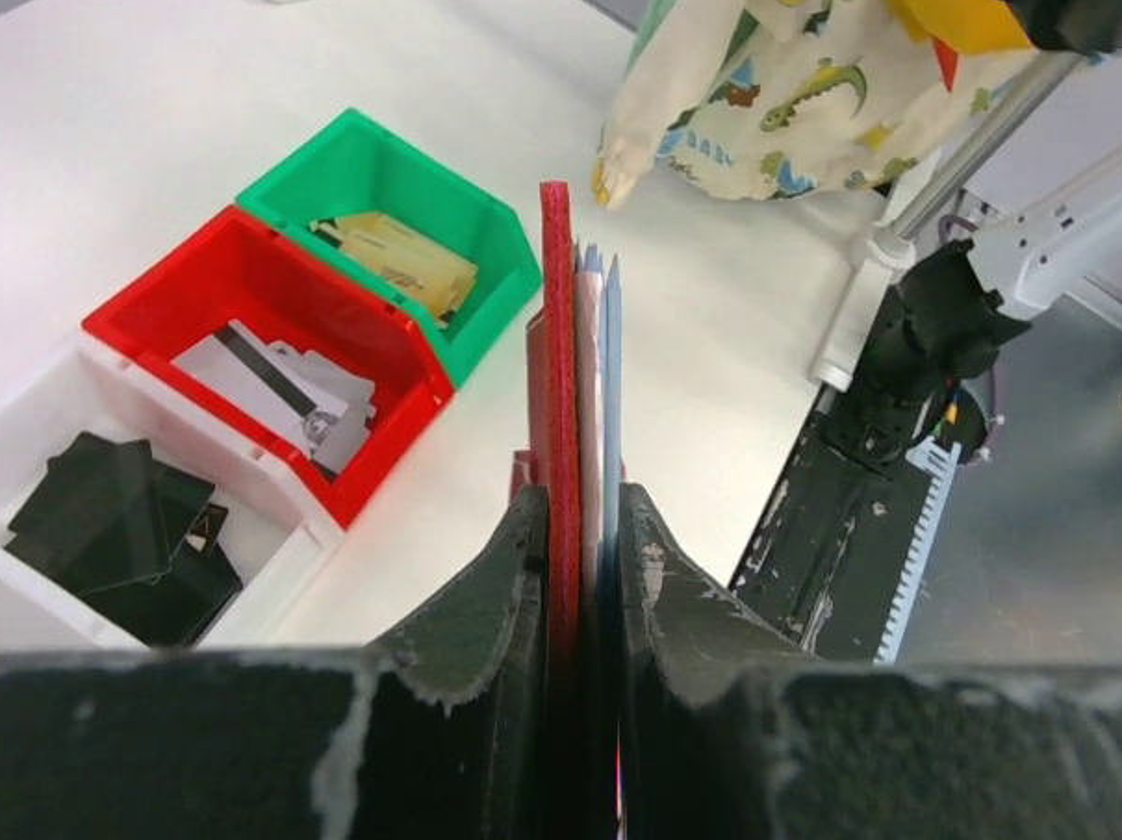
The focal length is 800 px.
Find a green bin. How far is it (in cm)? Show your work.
Position in the image: (355, 171)
Opposite edges: (302, 146), (512, 320)
Size in pixels = sqrt((512 - 302)^2 + (320 - 146)^2) = 273 px
Actual size ≈ 18.3 cm
Distance from the camera = focal length * actual size / size in pixels = 800 * 18.3 / 273 = 53.6 cm
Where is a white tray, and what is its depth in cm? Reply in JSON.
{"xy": [88, 394], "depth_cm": 45.9}
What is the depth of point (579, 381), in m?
0.112
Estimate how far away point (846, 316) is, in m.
0.712
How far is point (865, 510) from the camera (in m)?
0.626
